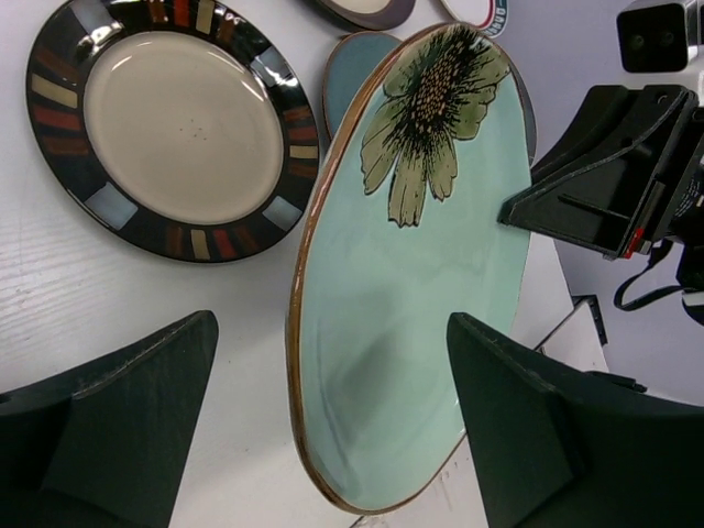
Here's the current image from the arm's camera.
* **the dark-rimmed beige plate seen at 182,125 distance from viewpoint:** 338mm.
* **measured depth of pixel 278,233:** 363mm.
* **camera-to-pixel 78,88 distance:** 290mm.
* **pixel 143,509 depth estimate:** 98mm.
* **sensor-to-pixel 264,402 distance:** 360mm.
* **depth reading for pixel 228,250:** 335mm.
